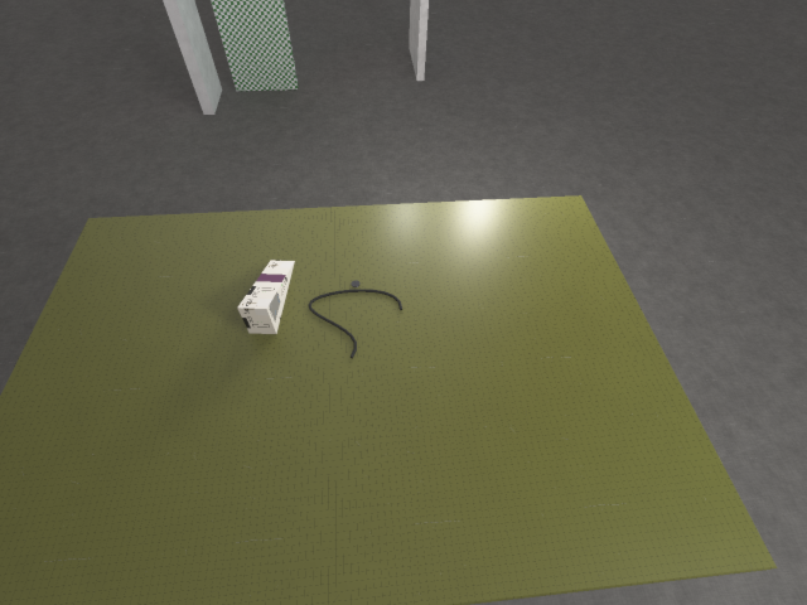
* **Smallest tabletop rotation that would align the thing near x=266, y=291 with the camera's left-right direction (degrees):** 88
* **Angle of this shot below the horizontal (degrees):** 53
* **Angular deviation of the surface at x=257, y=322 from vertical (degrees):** 0
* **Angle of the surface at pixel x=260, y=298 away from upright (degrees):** 67
